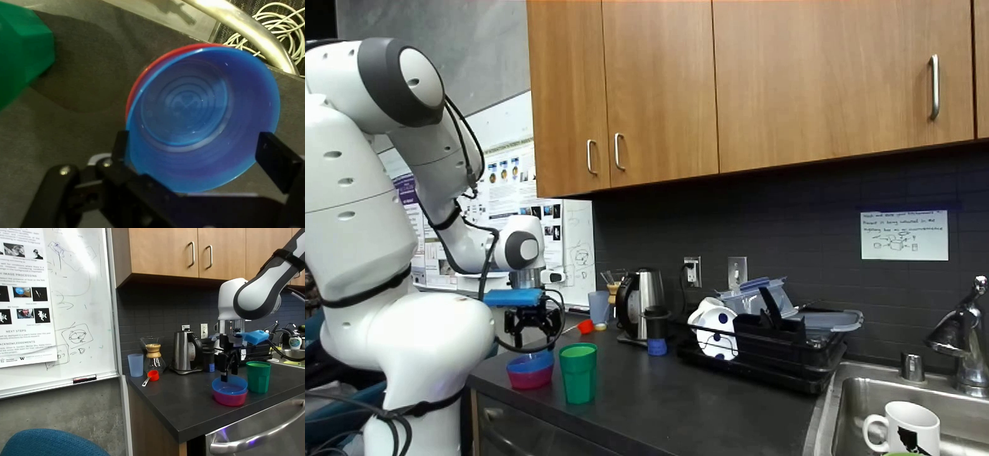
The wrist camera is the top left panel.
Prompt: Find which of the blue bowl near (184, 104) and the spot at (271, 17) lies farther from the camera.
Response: The spot at (271, 17)

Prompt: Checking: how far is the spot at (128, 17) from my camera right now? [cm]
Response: Roughly 20.5 centimetres

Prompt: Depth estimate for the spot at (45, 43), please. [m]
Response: Roughly 0.189 metres

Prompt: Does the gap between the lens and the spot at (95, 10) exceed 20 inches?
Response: No

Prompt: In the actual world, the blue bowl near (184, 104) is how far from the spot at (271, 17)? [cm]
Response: Roughly 102.2 centimetres

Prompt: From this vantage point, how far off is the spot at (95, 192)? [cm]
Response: Roughly 11.2 centimetres

